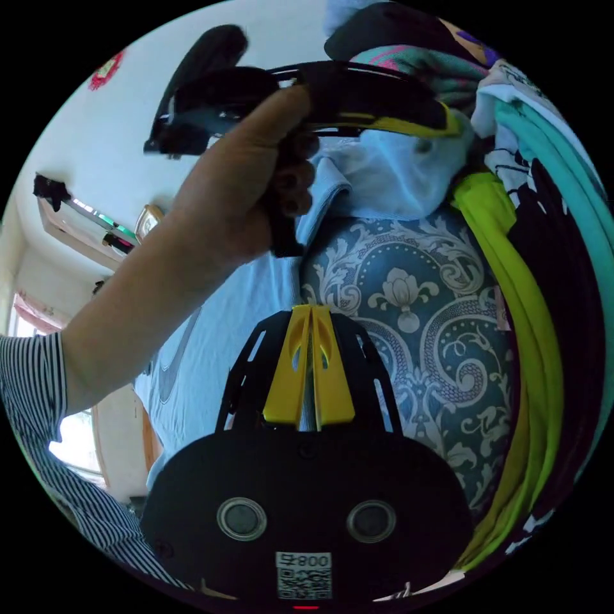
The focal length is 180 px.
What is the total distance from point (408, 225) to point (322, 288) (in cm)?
14.8

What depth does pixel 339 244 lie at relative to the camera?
25.2 centimetres

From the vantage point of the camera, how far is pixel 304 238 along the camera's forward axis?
10.21 inches

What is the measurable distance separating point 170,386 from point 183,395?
0.136 m

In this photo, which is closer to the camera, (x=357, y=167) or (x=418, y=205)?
(x=418, y=205)

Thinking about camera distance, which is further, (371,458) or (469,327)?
(469,327)

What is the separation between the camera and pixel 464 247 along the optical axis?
0.151 metres

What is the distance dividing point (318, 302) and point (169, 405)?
582 mm

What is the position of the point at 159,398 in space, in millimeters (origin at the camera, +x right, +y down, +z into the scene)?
(-565, 325, 484)

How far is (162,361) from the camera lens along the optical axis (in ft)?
1.828

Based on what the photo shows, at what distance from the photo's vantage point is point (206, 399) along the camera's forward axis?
1.018 ft

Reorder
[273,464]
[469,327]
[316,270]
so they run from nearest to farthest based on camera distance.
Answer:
[273,464] < [469,327] < [316,270]

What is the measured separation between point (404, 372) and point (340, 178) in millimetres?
276

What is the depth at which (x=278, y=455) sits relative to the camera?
0.043 meters

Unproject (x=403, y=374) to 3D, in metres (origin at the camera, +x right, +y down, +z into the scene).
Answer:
(0.092, 0.060, 0.152)

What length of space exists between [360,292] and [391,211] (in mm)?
136

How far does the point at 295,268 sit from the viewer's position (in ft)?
0.877

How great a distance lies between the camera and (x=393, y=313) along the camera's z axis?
0.180 m

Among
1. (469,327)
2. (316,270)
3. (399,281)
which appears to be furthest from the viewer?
(316,270)

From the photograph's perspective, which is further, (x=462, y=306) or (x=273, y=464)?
(x=462, y=306)

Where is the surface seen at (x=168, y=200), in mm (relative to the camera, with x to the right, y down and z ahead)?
(-886, -700, 783)

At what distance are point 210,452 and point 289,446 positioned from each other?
0.084 feet

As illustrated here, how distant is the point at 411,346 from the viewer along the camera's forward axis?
0.518ft
